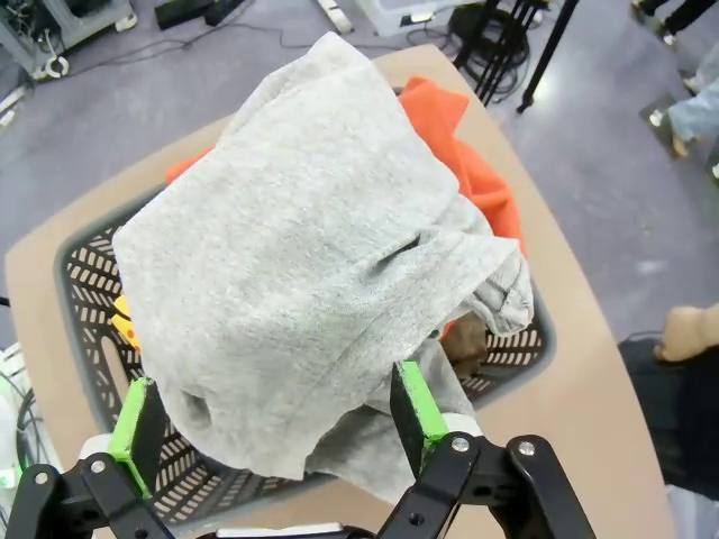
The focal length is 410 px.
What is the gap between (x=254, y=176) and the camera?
16.8 cm

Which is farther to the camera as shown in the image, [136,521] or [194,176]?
[194,176]

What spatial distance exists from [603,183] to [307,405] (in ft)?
5.295

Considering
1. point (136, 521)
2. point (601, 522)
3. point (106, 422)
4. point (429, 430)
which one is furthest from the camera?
point (601, 522)

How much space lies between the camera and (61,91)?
1408 millimetres

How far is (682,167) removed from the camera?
1.416 meters

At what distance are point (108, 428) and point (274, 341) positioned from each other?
0.172 meters

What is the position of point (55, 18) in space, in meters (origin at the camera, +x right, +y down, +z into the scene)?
(-1.339, -1.157, 1.167)

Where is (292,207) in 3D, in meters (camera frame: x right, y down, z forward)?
(-0.026, -0.029, 0.159)

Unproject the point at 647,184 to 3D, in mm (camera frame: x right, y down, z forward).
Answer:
(1211, -399, 1381)

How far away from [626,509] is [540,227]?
1.104 ft

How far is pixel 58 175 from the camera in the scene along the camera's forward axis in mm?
1331

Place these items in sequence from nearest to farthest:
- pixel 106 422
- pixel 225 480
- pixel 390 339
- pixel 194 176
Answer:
pixel 390 339 → pixel 194 176 → pixel 106 422 → pixel 225 480

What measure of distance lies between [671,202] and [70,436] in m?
2.009

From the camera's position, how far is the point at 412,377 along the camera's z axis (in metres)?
0.123

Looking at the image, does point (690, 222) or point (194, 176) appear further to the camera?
point (690, 222)

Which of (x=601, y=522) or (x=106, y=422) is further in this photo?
(x=601, y=522)

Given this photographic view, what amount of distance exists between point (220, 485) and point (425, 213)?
0.876 feet

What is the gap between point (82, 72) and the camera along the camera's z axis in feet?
4.690

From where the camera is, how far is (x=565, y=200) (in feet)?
4.410

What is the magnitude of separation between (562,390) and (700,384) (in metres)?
0.251

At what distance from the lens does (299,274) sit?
0.154 meters

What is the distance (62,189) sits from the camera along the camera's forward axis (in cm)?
132.1
